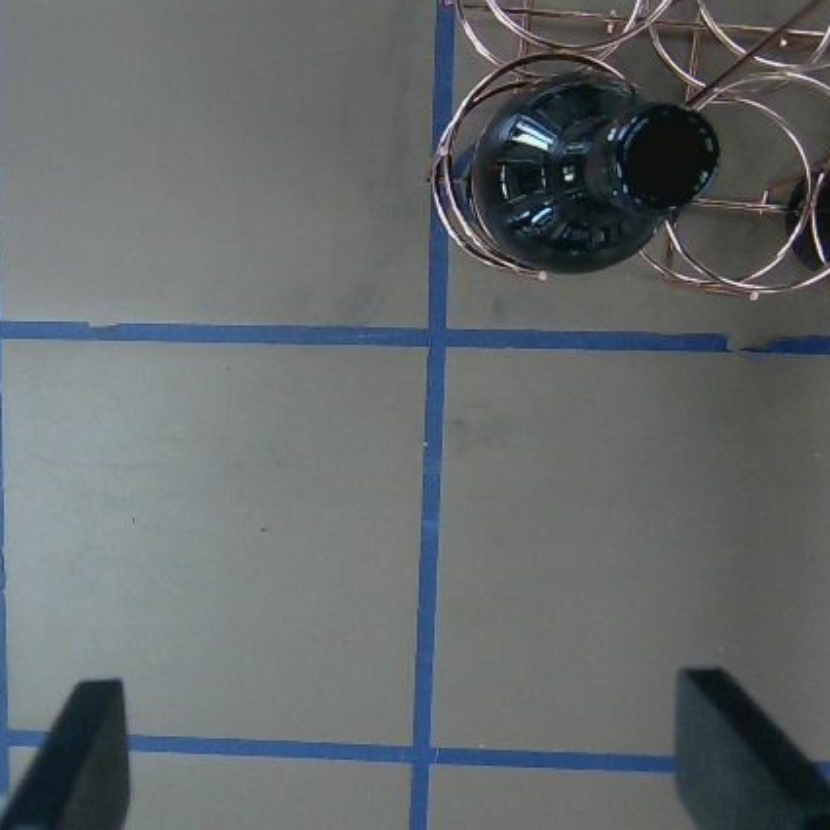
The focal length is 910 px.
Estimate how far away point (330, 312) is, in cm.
49.3
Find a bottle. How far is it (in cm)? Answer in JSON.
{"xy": [581, 166], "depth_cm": 27.5}
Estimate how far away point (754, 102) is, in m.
0.47
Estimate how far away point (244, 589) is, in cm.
51.3
